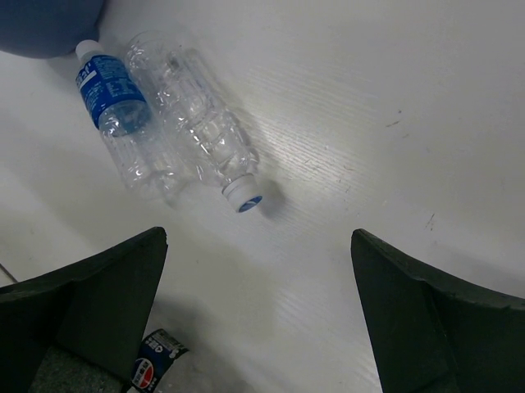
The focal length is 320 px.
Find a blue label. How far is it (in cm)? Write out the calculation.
Pixel: (104, 85)
Endpoints: (84, 99), (127, 74)
Apparent size = √((127 − 84)² + (99 − 74)²) = 50 px
True size ≈ 5.3 cm
Depth = focal length × true size / apparent size = 320 × 5.3 / 50 = 33.9 cm
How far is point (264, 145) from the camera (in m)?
0.32
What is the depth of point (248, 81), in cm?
32.7
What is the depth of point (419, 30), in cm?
26.2
